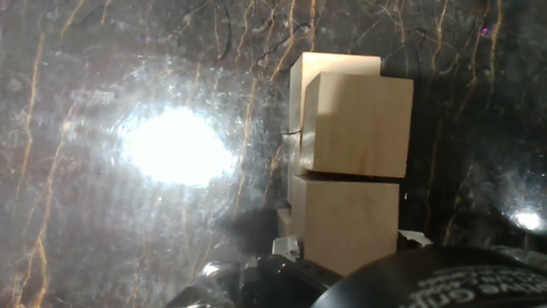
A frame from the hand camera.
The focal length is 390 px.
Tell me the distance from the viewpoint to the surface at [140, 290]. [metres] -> 0.277 m
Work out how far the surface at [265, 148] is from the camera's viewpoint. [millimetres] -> 286 mm
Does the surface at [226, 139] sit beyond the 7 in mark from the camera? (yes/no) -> Yes
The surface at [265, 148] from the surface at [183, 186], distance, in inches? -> 2.6 in
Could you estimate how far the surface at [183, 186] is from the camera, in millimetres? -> 279 mm
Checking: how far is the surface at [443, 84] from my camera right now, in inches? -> 11.9 in
